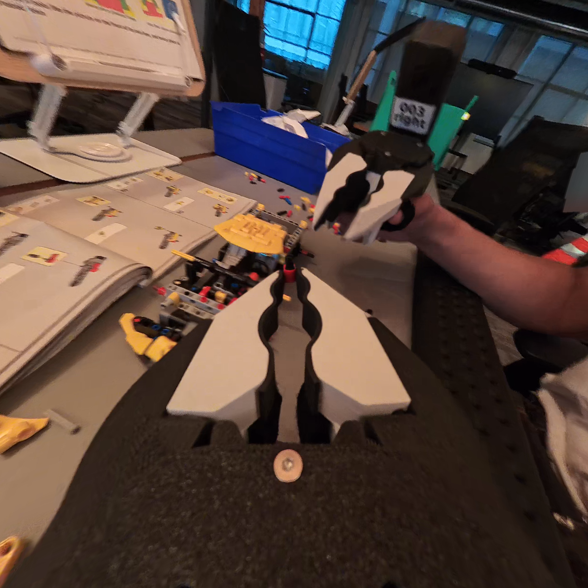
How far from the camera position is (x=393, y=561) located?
39 mm

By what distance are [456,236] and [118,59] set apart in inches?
19.90

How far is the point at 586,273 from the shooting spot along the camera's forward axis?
12.86 inches

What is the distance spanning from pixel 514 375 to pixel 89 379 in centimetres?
63.9

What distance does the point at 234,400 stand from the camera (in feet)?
0.216

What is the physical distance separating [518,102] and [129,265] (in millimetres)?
7002

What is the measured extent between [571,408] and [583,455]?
6.1 cm

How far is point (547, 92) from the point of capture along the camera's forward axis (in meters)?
4.726

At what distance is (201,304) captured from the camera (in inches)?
8.37

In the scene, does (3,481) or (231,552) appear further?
(3,481)

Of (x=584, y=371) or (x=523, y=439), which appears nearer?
(x=523, y=439)

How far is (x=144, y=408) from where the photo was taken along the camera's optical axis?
0.064 meters

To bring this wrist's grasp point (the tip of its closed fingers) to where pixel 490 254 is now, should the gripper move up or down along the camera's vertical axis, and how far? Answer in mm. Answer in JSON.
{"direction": "up", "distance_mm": 39}

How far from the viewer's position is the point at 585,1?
349.7 cm

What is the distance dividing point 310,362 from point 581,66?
25.718ft

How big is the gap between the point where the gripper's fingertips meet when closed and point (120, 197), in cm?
33.5

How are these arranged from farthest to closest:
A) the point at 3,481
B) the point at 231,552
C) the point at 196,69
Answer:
the point at 196,69, the point at 3,481, the point at 231,552

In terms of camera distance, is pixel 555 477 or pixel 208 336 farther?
pixel 555 477

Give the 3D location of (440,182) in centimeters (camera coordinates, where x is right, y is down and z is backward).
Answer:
(277.0, -210.4, -466.3)

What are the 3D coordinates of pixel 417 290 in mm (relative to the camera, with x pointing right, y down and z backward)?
(174, -5, -347)

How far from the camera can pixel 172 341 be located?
173mm

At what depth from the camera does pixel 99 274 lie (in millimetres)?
205

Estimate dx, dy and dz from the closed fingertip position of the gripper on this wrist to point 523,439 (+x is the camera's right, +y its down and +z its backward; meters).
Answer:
(0.187, 0.133, -0.048)

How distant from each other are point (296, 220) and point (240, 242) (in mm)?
233

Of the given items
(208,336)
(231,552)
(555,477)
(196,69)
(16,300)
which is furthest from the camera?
(196,69)

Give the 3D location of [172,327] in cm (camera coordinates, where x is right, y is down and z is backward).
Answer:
(-9.7, 2.7, -19.6)

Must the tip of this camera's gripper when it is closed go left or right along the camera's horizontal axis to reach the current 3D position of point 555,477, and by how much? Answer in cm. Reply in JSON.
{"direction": "right", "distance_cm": 25.5}
